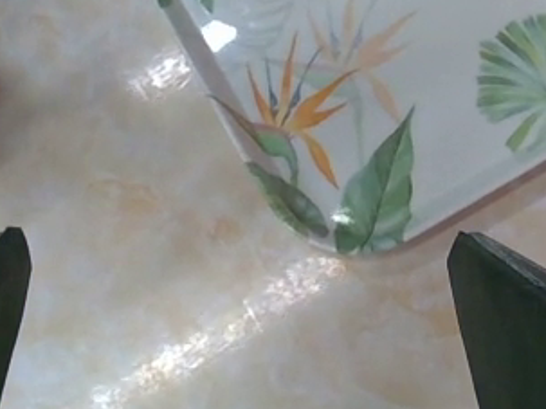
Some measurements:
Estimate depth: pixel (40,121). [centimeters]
~37.1 cm

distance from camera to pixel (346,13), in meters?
~0.345 m

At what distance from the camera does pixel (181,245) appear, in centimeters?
~34.6 cm

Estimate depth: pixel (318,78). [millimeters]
~343 mm

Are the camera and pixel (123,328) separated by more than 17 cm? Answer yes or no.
Yes

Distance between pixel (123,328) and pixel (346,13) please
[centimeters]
~18.9 cm

